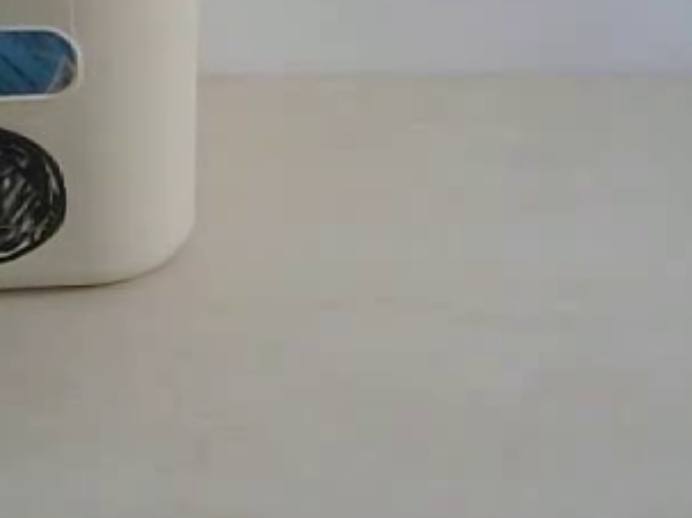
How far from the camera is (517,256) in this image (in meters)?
0.509

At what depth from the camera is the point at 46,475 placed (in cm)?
37.8

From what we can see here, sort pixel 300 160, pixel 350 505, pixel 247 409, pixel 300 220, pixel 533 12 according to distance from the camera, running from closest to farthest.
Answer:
pixel 350 505 → pixel 247 409 → pixel 300 220 → pixel 300 160 → pixel 533 12

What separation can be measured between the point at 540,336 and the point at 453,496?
10.3 cm

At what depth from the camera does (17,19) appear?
1.294 ft

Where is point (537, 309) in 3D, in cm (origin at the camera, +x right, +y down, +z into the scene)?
(8.0, 2.1, 47.4)

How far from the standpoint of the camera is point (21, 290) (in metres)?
0.474

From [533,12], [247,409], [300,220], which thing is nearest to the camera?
[247,409]

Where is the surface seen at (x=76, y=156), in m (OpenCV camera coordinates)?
(-0.103, -0.039, 0.433)

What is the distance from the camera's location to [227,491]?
374 millimetres

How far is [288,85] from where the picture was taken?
664 mm

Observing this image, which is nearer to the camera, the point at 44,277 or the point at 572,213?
the point at 44,277

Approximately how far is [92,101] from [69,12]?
1.42 inches

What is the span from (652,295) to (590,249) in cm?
4.1

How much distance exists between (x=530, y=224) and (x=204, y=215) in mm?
154

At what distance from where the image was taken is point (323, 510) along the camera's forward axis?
369 millimetres

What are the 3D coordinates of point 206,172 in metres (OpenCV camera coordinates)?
(-0.071, -0.044, 0.571)

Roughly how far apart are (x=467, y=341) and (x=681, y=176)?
191mm

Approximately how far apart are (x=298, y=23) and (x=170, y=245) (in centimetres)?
21.3

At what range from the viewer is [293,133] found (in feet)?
2.006

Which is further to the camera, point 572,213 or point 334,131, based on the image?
point 334,131

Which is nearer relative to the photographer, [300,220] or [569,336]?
[569,336]

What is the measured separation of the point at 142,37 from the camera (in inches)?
16.43
